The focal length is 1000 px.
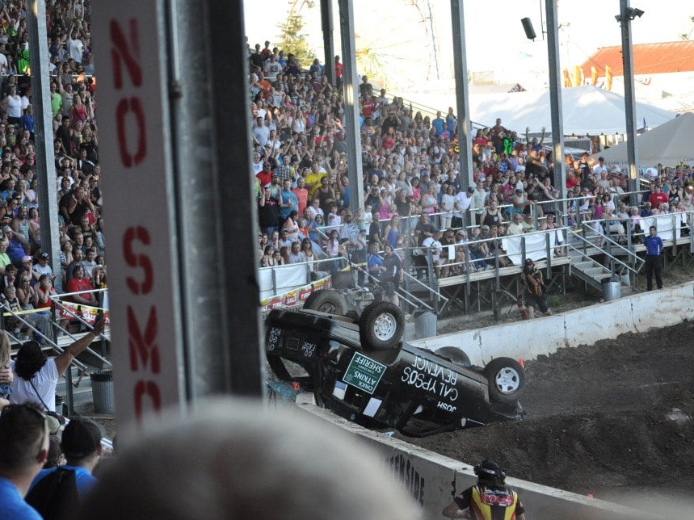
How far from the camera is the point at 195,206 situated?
249 cm

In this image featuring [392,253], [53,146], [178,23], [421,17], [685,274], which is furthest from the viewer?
[421,17]

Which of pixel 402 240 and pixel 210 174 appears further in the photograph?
pixel 402 240

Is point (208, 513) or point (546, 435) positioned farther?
point (546, 435)

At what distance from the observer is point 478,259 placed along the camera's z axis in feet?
64.2

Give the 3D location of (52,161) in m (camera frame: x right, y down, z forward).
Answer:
(-4.23, -1.41, 14.41)

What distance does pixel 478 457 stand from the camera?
11576 mm

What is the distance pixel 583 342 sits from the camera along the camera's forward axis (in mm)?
19324

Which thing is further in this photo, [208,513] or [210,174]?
[210,174]

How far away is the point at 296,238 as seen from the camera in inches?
694

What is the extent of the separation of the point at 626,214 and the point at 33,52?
52.6ft

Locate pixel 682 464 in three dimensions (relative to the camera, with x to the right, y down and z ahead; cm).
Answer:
(402, 245, 1198)

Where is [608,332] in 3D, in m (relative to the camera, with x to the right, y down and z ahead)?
(5.24, 1.45, 19.99)

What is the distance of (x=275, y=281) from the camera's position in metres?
15.9

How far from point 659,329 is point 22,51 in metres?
14.0

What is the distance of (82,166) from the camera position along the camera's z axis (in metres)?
16.8

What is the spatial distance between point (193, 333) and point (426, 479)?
23.6 feet

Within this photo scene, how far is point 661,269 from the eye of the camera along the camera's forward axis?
2327cm

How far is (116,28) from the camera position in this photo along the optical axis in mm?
2459

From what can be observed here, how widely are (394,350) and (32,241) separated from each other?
630cm

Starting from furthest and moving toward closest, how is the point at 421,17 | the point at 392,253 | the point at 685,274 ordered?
the point at 421,17
the point at 685,274
the point at 392,253

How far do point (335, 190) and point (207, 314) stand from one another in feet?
59.9

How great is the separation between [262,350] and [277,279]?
44.4 ft
